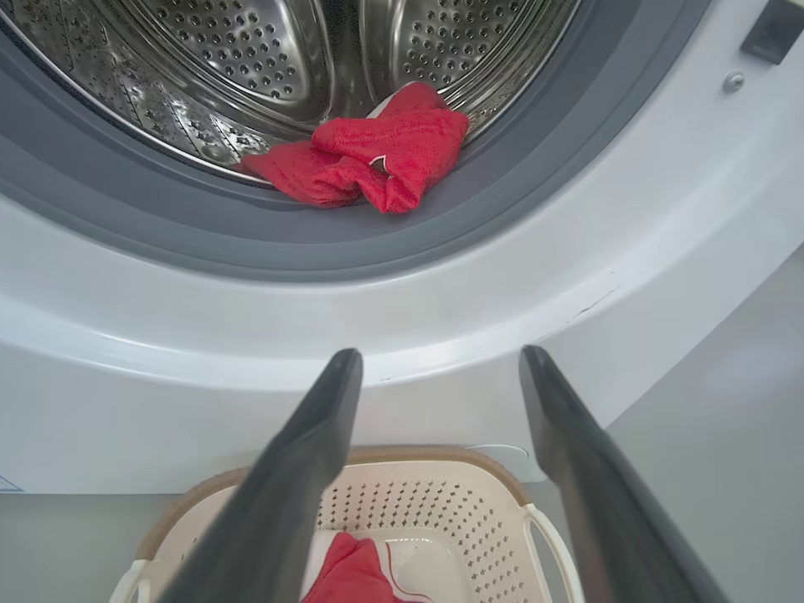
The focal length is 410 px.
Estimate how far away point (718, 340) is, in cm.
79.1
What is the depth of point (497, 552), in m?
0.321
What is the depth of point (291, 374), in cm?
26.2
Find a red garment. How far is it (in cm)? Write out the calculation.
Location: (384, 156)
Opposite edges: (294, 198), (468, 121)
Span in pixels = √((468 - 294)² + (198 - 121)²) = 190 px
True span ≈ 10.3 cm
Distance = focal length · true span / span in pixels = 410 · 10.3 / 190 = 22.2 cm
